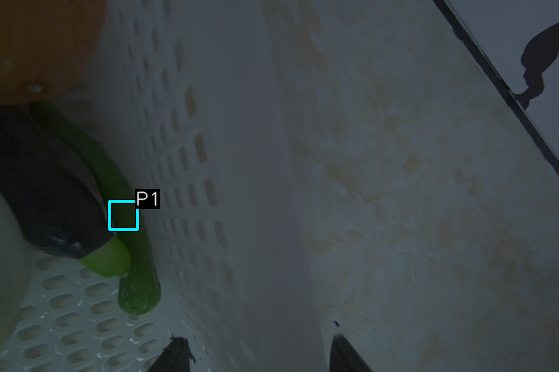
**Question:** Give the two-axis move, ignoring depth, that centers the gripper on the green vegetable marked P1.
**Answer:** It needs 58 millimetres to the left and 37 millimetres up.

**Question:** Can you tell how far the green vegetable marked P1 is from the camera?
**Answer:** It's 110 millimetres away.

